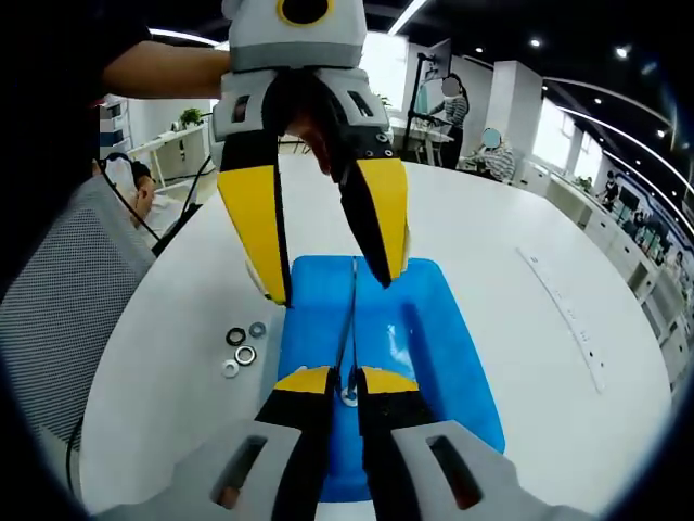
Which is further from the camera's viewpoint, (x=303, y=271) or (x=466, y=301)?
(x=466, y=301)

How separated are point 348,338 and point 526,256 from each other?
34.9 centimetres

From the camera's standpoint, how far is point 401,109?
10.909 feet

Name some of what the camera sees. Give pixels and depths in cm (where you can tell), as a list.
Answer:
- desk [174, 293]: 19.7 cm
- blue container [444, 338]: 15.8 cm
- small ring [349, 397]
- tweezers [351, 316]: 19.8 cm

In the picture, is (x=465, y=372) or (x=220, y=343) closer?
(x=465, y=372)

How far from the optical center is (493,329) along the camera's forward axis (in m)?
0.200

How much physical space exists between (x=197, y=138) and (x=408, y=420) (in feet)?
11.743

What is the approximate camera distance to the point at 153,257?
23.4 cm

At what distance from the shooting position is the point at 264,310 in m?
0.200

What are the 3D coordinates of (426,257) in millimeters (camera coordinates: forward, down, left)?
(284, -10, -101)

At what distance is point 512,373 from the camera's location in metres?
0.159

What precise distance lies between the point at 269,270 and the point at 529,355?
25.8cm

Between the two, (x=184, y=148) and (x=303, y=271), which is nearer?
(x=303, y=271)

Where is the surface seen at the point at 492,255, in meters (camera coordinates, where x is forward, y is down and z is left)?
(0.305, -0.015, -0.223)

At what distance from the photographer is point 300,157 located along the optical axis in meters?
0.604

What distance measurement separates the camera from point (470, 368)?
4.77 inches

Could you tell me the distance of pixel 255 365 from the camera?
158mm

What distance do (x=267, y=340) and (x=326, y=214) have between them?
224 millimetres
